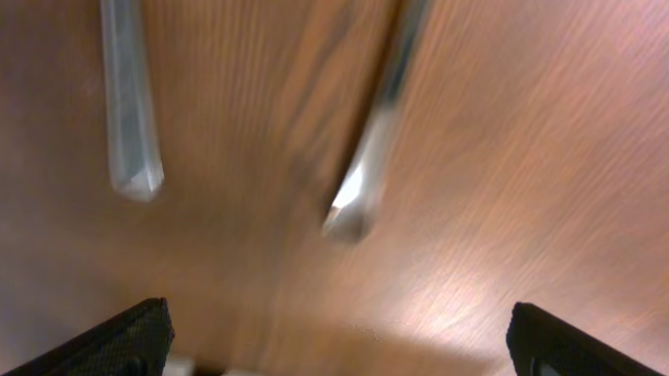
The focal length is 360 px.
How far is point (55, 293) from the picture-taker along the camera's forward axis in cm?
22.0

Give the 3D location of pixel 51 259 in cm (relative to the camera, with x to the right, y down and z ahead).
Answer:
(-16.1, 4.1, 20.1)

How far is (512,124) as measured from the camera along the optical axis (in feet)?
0.426

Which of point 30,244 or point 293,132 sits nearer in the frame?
point 293,132

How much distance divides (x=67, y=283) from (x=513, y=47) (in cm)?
26.2

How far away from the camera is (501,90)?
0.404 feet

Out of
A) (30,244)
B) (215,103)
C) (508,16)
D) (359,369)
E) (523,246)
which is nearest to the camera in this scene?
(508,16)

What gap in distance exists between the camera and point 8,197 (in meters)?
0.177

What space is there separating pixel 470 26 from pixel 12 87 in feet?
0.578

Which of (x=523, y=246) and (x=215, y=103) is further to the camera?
(x=523, y=246)

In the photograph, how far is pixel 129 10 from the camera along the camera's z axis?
12.1cm

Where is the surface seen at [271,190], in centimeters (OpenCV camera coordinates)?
(-2.8, 0.1, 15.8)

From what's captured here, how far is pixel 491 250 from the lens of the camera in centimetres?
16.5

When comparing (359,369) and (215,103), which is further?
(359,369)

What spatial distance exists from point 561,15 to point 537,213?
0.258ft

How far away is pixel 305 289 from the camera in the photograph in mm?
193

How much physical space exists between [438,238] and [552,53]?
87 mm

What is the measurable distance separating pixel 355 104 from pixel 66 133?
12.6 centimetres

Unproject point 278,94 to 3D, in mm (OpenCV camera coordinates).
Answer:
(-21, -35, 133)

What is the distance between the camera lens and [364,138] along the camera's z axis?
13.9 cm

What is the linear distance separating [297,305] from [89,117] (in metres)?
0.137

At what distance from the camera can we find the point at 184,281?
200mm

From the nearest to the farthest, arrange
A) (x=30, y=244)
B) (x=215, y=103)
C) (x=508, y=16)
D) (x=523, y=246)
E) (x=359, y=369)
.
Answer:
(x=508, y=16)
(x=215, y=103)
(x=523, y=246)
(x=30, y=244)
(x=359, y=369)
